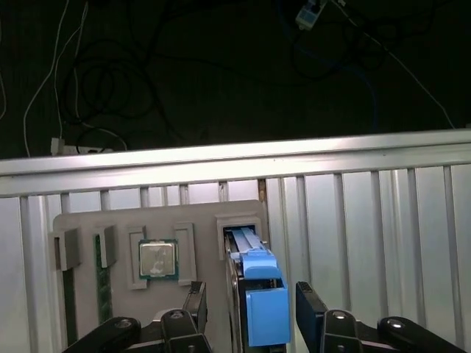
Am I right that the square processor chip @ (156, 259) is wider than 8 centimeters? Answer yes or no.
No.
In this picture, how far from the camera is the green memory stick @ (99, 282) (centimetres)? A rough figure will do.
26 centimeters.
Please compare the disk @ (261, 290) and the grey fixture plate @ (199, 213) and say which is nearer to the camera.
The disk.
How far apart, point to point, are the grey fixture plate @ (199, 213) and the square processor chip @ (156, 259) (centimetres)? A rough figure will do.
6 centimeters.
